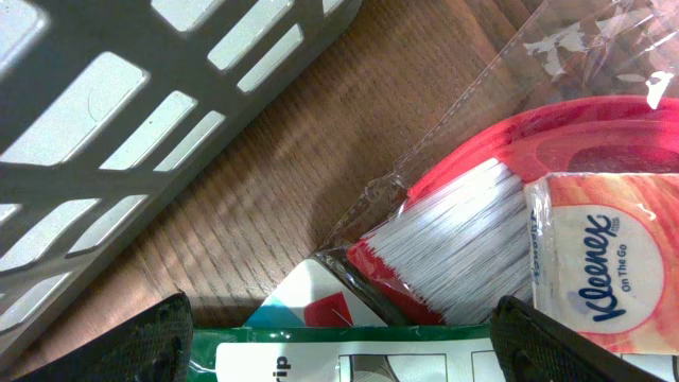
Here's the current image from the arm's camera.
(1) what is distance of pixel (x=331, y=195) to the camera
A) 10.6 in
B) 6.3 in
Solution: B
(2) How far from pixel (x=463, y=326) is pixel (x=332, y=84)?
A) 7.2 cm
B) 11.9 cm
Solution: B
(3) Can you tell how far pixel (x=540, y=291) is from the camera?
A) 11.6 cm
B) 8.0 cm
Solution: A
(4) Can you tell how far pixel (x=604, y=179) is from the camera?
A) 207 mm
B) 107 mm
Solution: B
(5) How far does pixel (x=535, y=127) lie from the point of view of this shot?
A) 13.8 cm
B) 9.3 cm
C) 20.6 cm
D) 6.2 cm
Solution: A
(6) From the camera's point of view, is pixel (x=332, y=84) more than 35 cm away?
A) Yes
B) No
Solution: B
